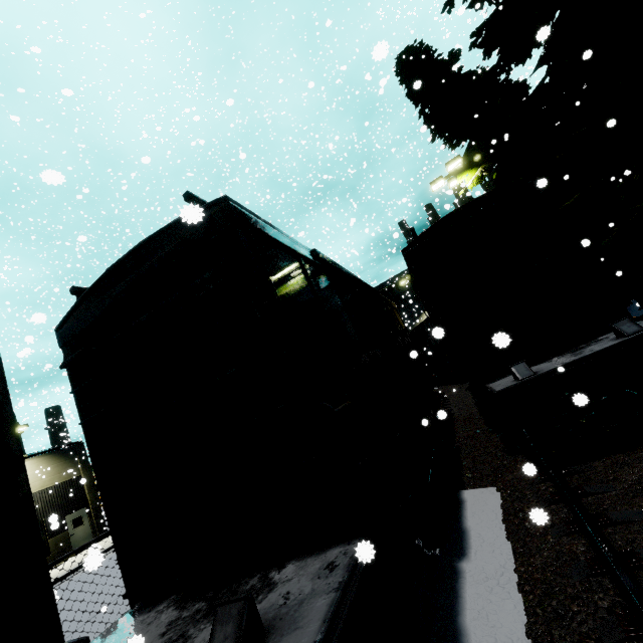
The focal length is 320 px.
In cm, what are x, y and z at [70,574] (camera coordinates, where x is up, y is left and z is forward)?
(-1326, 1316, 1688)

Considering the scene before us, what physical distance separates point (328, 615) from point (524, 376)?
5108 millimetres

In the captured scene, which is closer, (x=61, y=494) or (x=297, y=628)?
(x=297, y=628)

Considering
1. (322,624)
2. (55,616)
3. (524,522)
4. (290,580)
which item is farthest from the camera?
(524,522)

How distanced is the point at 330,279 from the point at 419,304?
49.5 metres

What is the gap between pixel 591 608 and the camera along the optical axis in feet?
9.30

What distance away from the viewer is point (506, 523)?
15.2 feet

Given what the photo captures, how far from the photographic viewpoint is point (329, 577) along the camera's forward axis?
2305mm

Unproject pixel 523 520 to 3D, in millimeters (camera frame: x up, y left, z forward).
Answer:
(-2774, -2816, 4473)

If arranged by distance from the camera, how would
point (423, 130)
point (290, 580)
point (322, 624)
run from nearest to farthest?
point (322, 624)
point (290, 580)
point (423, 130)

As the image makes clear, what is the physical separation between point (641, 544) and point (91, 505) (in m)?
33.9

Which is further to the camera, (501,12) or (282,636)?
(501,12)

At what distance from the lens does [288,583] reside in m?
2.48

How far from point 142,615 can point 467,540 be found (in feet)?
13.4

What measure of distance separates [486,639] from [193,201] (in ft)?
17.4

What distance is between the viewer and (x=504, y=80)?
2131cm

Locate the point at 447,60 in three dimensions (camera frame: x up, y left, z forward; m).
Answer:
(11.98, -5.79, 14.77)

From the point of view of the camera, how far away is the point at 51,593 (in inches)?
41.0

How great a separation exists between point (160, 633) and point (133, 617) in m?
0.90

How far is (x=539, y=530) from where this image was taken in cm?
411

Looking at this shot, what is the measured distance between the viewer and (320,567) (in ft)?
8.18

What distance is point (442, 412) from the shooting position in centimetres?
411

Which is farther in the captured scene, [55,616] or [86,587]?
[86,587]
